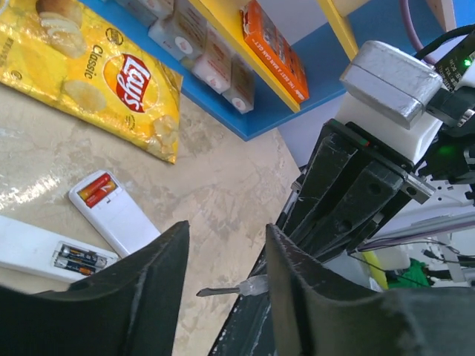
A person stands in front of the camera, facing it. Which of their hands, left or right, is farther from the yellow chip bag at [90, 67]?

left

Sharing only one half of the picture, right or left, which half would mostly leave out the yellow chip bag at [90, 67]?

right

